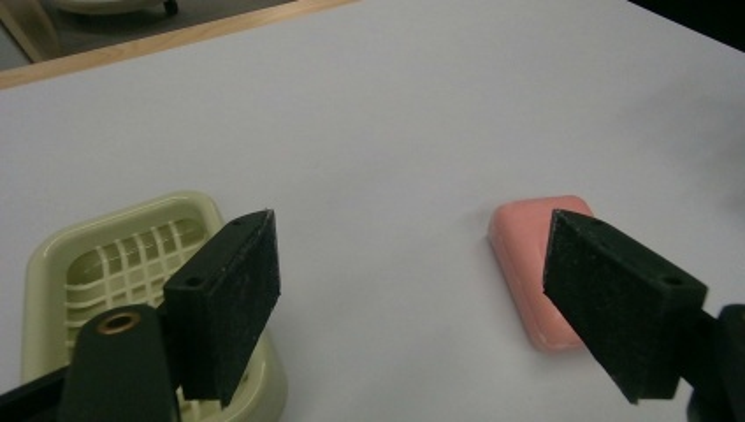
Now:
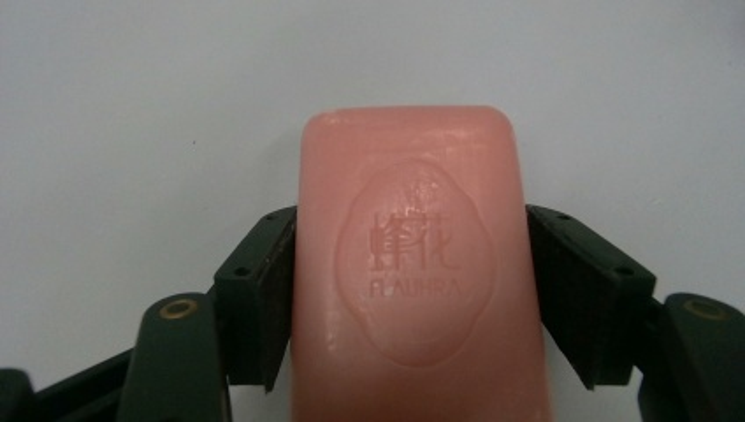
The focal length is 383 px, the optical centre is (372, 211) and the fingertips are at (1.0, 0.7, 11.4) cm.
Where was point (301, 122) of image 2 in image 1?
[490, 207]
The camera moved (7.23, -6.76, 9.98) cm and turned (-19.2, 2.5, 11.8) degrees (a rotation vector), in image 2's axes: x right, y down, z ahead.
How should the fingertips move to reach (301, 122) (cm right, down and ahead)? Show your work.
In image 1: (490, 207)
Lens distortion: small
Without the rotation = (490, 207) rotated by (19.2, -2.5, -11.8) degrees = (462, 50)
Disparity in x = 462 - 301 = 161 px
Pixels from centre = 462 - 372 = 90 px
Depth = (focal length * move right - pixels from centre * move ahead) / disparity = (383 * 7.23 - 90 * 9.98) / 161 = (2769.09 - 898.2) / 161 = 1870.89 / 161 = 11.6 cm
Right of the camera = (x - centre x) * depth / focal length = (301 - 372) * 11.6 / 383 = -2.2 cm
Down from the camera = (y - centre y) * depth / focal length = (122 - 211) * 11.6 / 383 = -2.7 cm
From the fingertips = (right, down, depth) - fingertips = (-2.2, -2.7, 11.6) - (1.0, 0.7, 11.4) = (-3.2, -3.4, 0.2) cm
If I closed now, would that point be between the fingertips? no
